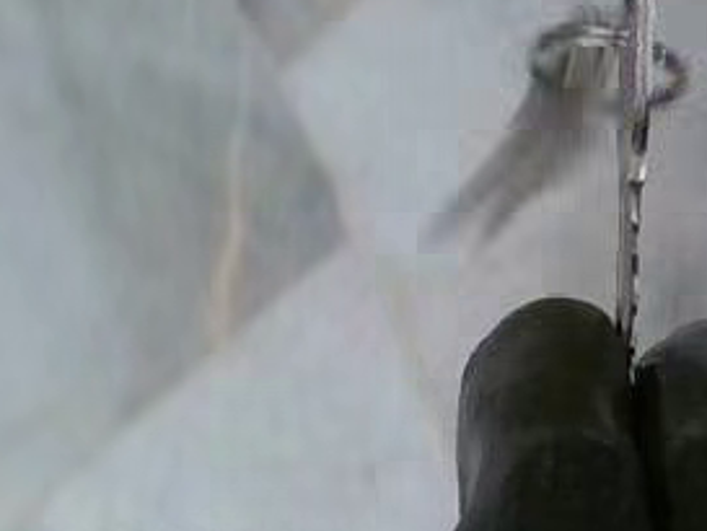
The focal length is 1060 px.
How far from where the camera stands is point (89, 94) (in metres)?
0.79

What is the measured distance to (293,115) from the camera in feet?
2.43

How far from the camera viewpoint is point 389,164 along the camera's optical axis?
71.7 cm

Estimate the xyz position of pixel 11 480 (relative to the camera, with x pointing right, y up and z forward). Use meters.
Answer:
(-0.225, -0.146, 0.751)

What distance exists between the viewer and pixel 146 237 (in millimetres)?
756

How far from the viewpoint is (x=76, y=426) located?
74.5 cm

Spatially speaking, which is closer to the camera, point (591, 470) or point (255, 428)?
point (591, 470)

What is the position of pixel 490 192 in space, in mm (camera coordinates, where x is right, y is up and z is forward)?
(91, 48, 695)

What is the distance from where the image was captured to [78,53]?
31.39 inches

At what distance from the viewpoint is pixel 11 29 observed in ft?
2.69

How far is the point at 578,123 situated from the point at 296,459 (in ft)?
0.94

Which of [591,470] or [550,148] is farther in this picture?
[550,148]

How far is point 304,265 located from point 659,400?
645mm

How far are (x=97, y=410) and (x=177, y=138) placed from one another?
0.630 feet

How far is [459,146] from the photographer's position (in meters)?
0.71

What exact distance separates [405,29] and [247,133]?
128mm

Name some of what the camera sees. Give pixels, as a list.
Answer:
- keys (625, 104)
